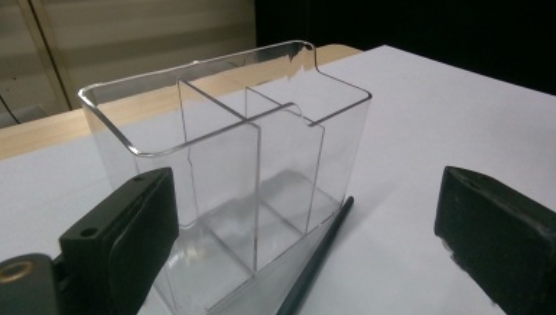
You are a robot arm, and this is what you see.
depth at the spot at (3, 49) (centimeters):
102
depth of the spot at (132, 269) (centimeters):
7
the spot at (328, 272) depth estimate (centimeters):
18
